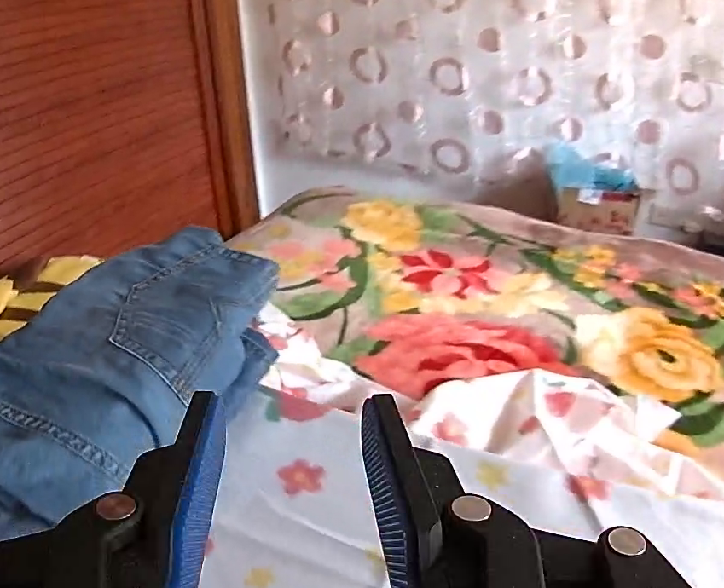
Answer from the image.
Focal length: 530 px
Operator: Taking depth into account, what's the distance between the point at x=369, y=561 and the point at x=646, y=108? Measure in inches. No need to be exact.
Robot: ~77in
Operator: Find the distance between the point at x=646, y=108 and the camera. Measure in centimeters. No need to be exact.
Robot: That's 173cm.
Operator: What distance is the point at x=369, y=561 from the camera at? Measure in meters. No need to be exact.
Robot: Roughly 0.33m.
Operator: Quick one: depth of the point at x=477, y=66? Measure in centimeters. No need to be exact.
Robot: Estimated at 189cm.
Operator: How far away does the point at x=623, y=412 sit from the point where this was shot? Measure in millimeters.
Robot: Looks like 752mm.
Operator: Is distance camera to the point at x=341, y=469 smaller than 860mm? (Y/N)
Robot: Y
